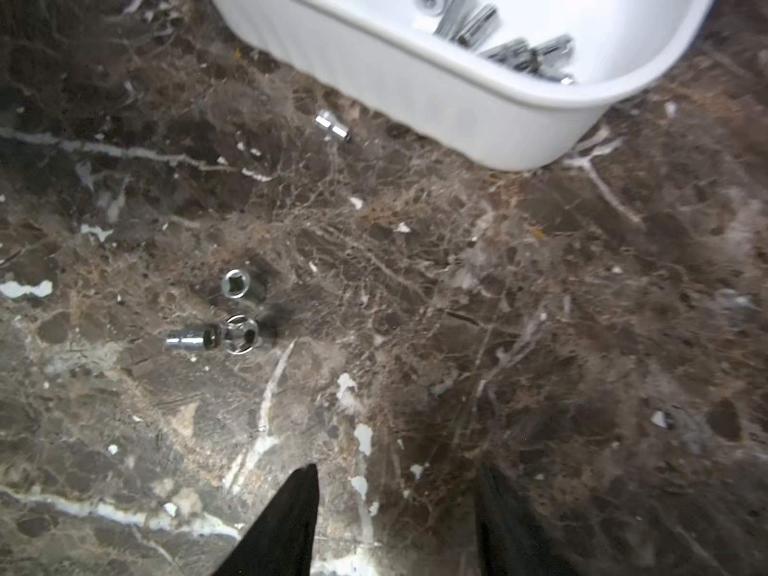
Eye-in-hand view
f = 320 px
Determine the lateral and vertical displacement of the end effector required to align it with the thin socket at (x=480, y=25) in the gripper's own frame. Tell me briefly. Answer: Shift 4.8 cm to the right and 13.3 cm up.
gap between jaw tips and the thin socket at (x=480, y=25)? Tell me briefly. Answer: Roughly 21.6 cm.
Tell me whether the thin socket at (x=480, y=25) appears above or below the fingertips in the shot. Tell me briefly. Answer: The thin socket at (x=480, y=25) appears above the fingertips in the shot.
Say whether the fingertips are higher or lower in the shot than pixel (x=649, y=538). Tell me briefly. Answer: The fingertips are higher in the shot.
